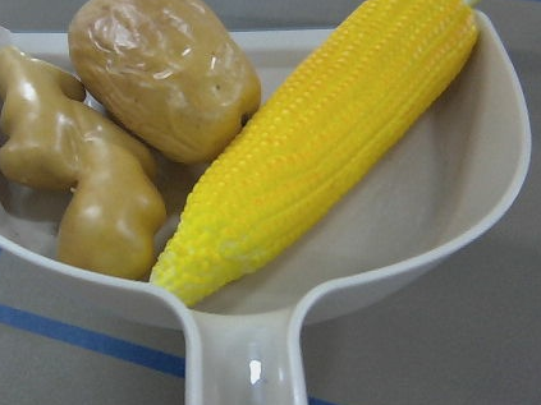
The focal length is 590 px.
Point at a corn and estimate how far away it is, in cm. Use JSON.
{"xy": [360, 91], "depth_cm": 22.0}
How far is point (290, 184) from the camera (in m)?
0.205
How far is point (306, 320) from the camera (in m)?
0.170
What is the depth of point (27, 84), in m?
0.226
